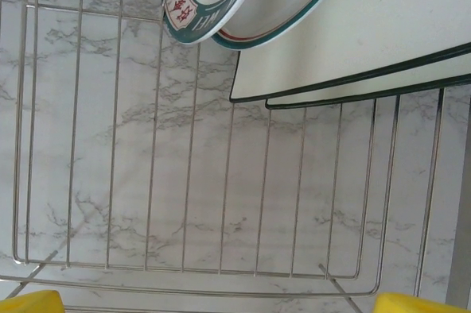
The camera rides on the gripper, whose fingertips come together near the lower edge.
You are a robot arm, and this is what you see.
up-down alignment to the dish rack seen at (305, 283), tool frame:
down: 0.129 m
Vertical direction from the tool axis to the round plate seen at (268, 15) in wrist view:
up
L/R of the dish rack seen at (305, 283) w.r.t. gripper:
right
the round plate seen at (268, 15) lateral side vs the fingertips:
right
